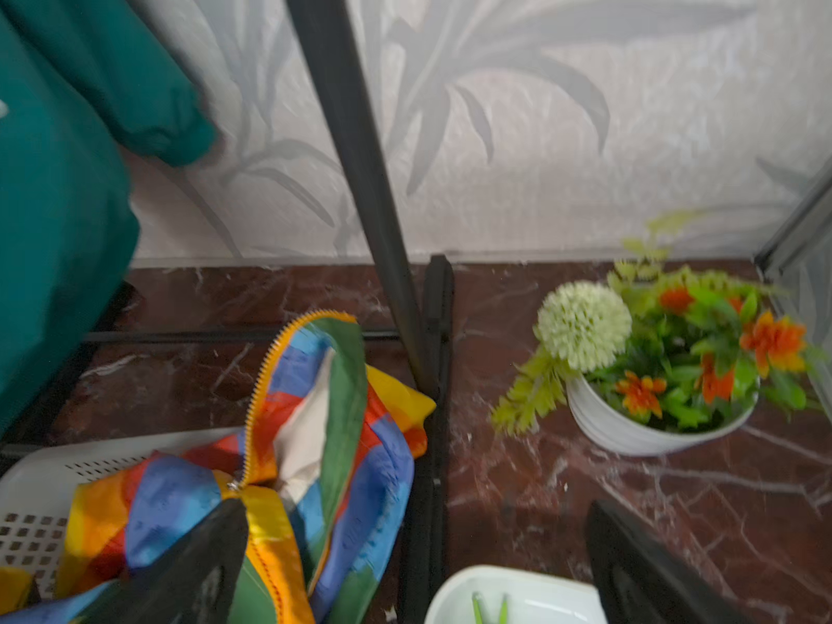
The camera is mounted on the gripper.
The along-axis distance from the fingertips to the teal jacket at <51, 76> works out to 24.7 centimetres.
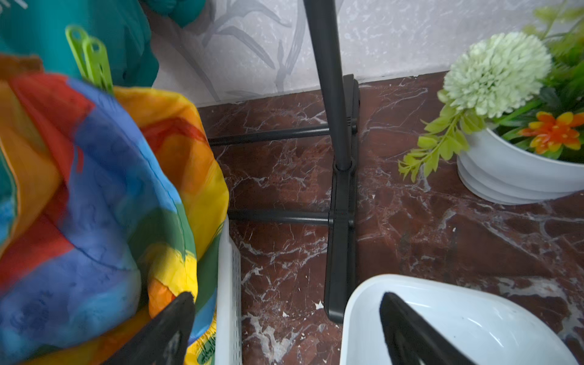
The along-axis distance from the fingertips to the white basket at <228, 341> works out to 4.9 centimetres.
